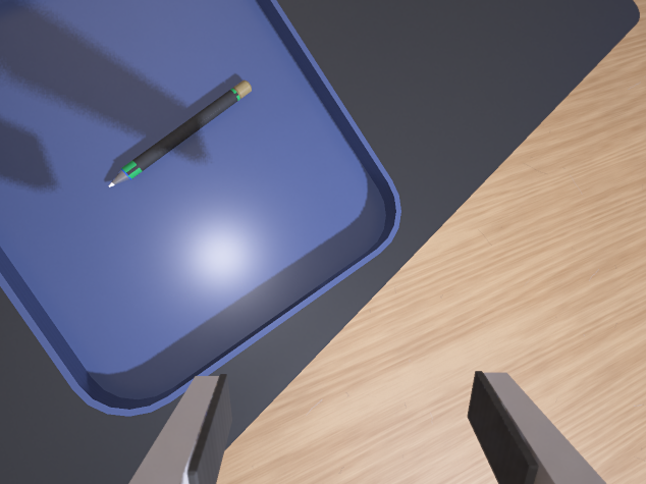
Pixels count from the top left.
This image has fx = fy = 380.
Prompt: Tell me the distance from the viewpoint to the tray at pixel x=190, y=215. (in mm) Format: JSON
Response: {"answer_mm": 206}

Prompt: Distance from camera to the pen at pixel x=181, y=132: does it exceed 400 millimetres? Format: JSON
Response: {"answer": false}

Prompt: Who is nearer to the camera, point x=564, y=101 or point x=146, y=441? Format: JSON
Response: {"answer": "point x=146, y=441"}

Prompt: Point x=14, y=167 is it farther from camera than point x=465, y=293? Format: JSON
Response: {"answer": false}

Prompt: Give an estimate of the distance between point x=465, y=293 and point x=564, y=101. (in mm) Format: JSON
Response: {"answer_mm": 162}

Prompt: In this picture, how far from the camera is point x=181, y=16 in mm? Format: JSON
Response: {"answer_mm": 216}

